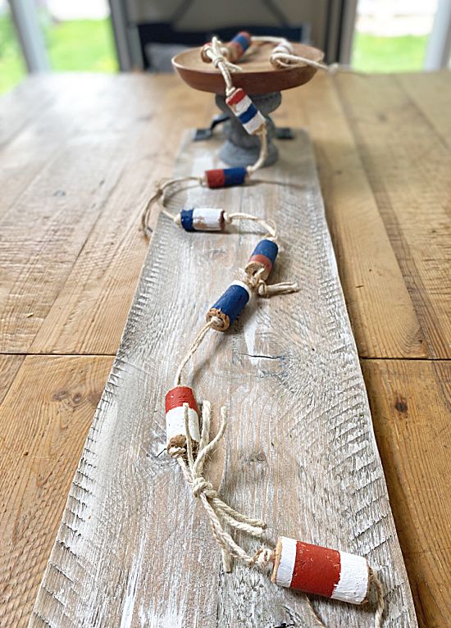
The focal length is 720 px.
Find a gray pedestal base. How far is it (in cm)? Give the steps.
Location: (242, 139)
Endpoints: (234, 165), (266, 93)
Size in pixels = √((266 − 234)² + (165 − 93)²) = 79 px
Actual size ≈ 8.0 cm
Distance = focal length × actual size / size in pixels = 720 × 8.0 / 79 = 72.9 cm
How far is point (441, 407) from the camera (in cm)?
48.2
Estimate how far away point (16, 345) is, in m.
0.534
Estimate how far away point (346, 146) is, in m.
0.821
